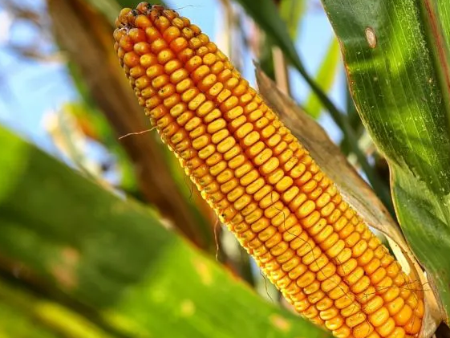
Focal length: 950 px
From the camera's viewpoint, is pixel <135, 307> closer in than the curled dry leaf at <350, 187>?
yes
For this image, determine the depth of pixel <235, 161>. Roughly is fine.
The camera is 37 centimeters from pixel <235, 161>.
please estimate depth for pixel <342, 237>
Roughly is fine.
Roughly 38 centimeters from the viewpoint.
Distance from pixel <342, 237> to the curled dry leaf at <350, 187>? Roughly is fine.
I'd say 4 centimeters.
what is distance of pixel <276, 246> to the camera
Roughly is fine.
Looks like 38 centimeters.
